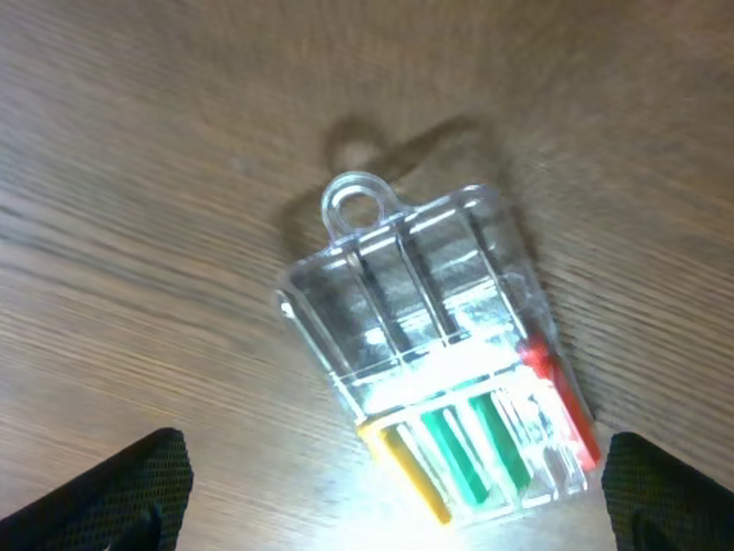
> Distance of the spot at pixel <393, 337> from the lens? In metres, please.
0.163
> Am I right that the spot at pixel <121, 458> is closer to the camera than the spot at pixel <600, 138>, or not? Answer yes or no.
Yes.
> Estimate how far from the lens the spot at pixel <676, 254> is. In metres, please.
0.147
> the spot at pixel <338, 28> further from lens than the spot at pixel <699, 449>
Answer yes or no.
No.
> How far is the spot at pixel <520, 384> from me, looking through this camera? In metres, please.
0.159
